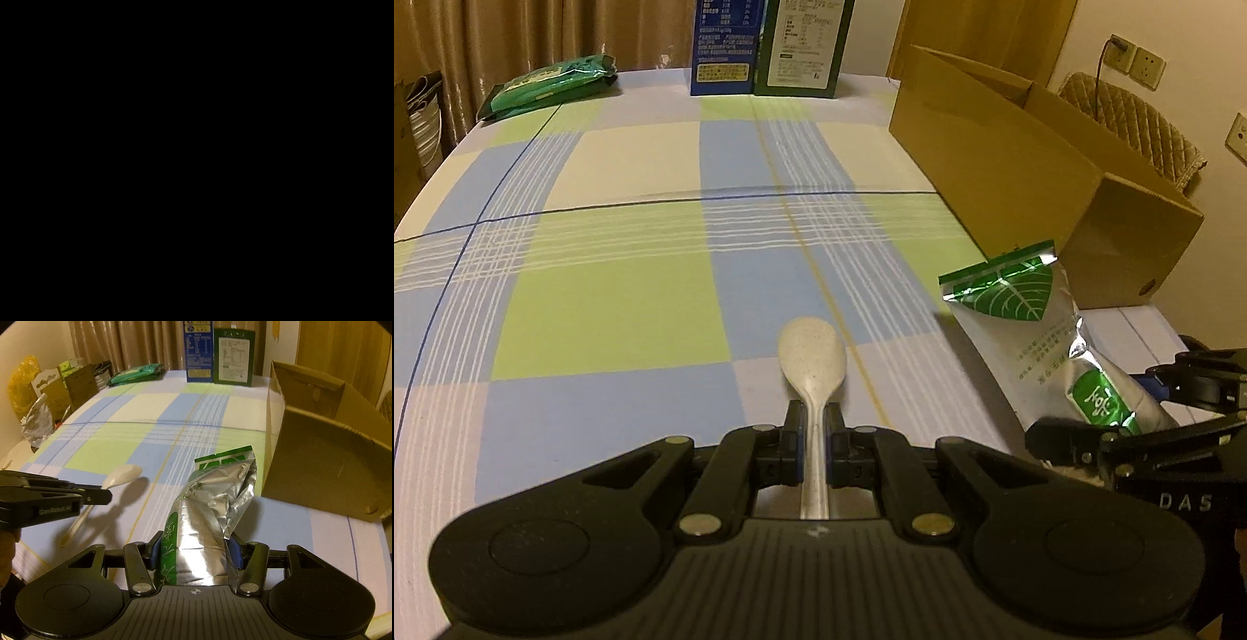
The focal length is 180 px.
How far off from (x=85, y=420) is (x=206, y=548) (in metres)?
0.514

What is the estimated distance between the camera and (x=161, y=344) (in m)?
1.126

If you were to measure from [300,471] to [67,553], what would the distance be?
0.997 feet

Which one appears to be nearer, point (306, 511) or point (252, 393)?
point (306, 511)

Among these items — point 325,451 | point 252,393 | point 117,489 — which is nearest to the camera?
point 325,451

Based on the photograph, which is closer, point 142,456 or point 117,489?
point 117,489

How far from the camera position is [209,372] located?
502 millimetres

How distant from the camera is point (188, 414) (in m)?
0.391

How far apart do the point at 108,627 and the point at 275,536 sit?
200 millimetres

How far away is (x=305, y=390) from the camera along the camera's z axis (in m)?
0.352

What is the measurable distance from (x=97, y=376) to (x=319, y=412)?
1540 millimetres

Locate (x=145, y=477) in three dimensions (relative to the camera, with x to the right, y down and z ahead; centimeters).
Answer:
(-7.4, -1.9, 26.9)

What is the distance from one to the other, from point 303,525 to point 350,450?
11.0 cm

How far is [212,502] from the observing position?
0.429 ft

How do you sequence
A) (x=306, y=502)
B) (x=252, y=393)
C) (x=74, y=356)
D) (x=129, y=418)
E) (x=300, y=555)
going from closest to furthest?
(x=300, y=555) → (x=306, y=502) → (x=129, y=418) → (x=252, y=393) → (x=74, y=356)

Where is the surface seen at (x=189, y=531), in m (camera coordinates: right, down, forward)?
(-0.003, 0.024, 0.106)

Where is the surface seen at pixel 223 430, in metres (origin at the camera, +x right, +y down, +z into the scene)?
(0.055, -0.119, 0.345)

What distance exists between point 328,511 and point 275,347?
1.045 metres

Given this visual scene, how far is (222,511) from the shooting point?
0.417 ft

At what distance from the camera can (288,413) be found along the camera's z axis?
0.462 feet

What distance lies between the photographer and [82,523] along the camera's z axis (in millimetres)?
217

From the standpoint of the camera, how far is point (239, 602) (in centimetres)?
5.1

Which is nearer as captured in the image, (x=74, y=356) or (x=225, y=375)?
(x=225, y=375)
